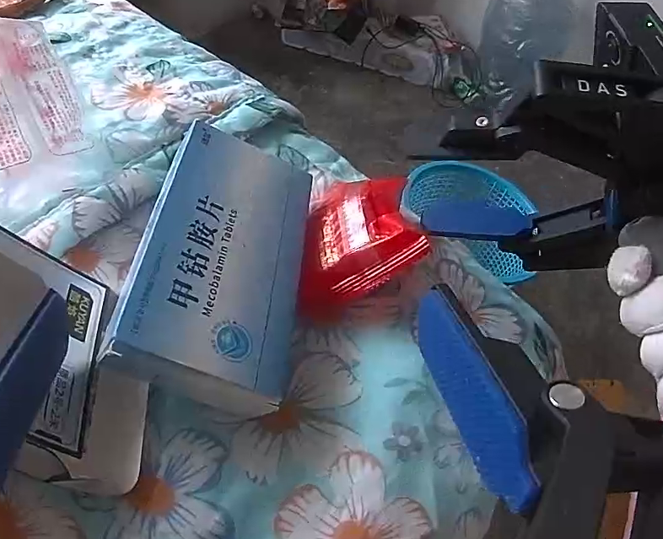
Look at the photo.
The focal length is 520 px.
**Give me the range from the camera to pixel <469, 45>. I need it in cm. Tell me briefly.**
Looks like 160 cm.

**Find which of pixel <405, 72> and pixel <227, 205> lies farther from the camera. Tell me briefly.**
My answer is pixel <405, 72>.

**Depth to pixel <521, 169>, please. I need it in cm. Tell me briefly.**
I'd say 132 cm.

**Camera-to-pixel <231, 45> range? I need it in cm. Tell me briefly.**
138 cm from the camera.

